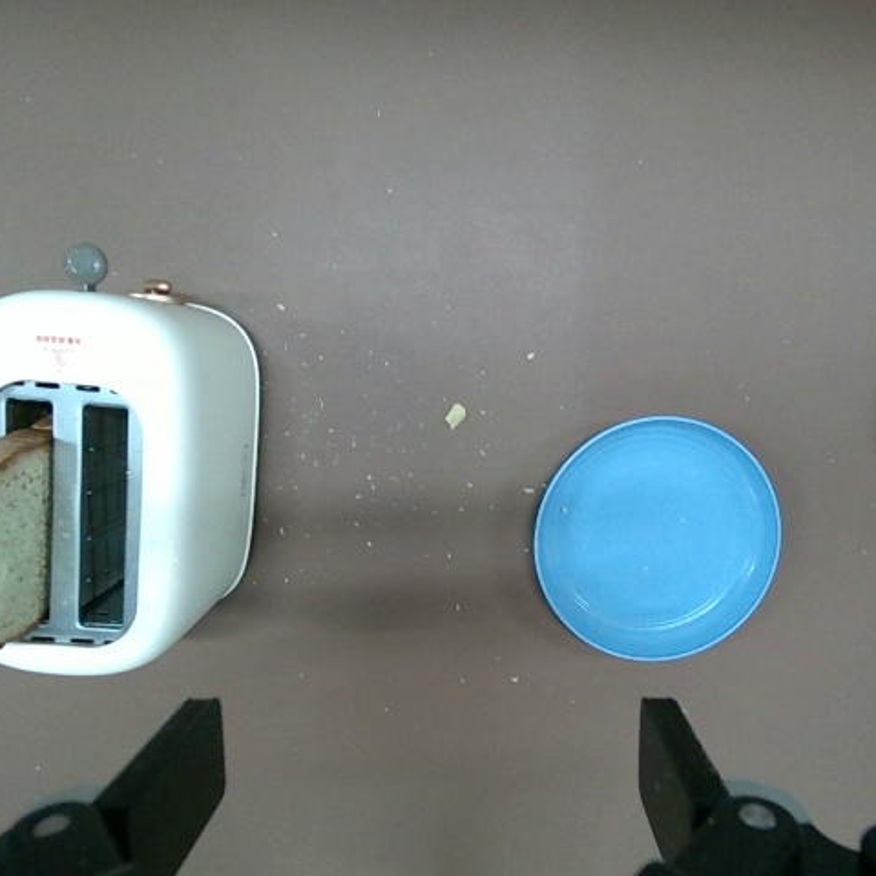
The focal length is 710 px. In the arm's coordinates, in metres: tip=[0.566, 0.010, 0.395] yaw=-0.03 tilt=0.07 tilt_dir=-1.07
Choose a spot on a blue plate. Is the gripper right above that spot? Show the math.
Blue plate: at (657, 537)
Going straight down, the gripper lands at: (447, 449)
Offset right in the image ≈ 0.168 m
Offset up in the image ≈ -0.076 m
Image right, in the arm's axes = (cos(yaw), sin(yaw)) = (cos(-0.03), sin(-0.03)) = (1.000, -0.030)
Image up, in the arm's axes = (-sin(yaw), cos(yaw)) = (0.030, 1.000)
Move = offset right · image right + offset up · image up = 0.168 · (1.000, -0.030) + (-0.076) · (0.030, 1.000) = (0.166, -0.081) m
Target = tip + move = (0.566, 0.010) + (0.166, -0.081) = (0.732, -0.071) m
Length of the move = √(0.166² + (-0.081)²) = 0.185 m
Lined up (within 0.02 m)? 0.185 ≥ 0.02, so no
